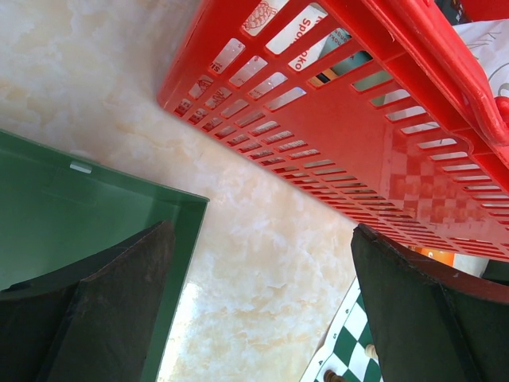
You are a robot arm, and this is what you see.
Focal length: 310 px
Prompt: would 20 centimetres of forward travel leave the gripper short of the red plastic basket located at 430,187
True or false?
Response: false

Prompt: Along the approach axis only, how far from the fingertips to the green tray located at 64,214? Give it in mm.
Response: 61 millimetres.

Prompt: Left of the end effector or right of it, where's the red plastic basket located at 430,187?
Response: The red plastic basket located at 430,187? right.

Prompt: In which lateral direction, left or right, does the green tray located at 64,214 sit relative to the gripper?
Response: Easy: left.

